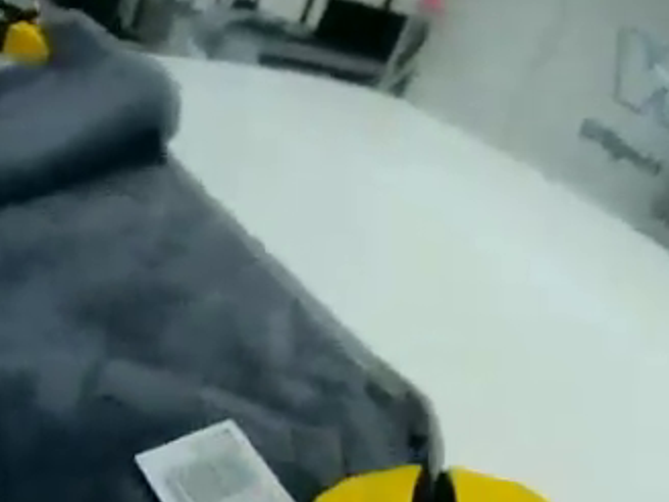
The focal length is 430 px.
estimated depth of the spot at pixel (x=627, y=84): 1.89 m.
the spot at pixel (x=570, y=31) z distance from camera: 2.02 m.
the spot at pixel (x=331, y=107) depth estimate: 0.61 m.
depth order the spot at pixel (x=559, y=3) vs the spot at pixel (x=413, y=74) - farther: The spot at pixel (x=413, y=74).
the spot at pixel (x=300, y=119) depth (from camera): 0.49 m.
